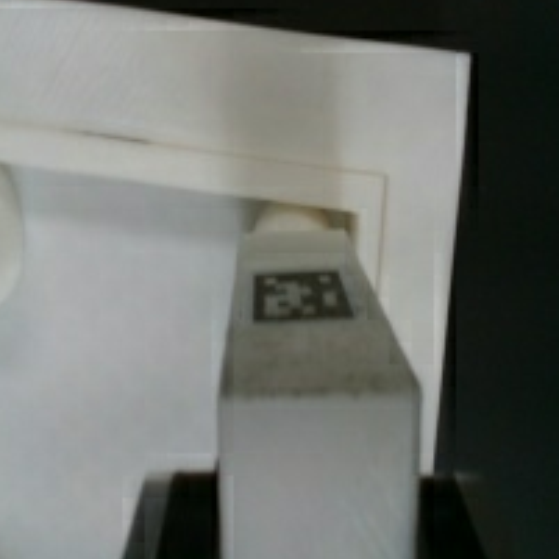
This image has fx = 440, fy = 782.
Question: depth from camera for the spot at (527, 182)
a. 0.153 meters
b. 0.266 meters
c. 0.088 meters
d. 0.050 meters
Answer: a

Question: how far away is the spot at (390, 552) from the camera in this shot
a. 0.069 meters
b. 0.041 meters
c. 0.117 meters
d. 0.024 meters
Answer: a

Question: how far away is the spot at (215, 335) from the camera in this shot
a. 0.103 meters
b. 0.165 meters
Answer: b

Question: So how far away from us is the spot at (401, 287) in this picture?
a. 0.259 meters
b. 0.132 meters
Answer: b

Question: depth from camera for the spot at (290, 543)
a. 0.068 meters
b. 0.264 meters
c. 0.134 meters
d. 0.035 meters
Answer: a

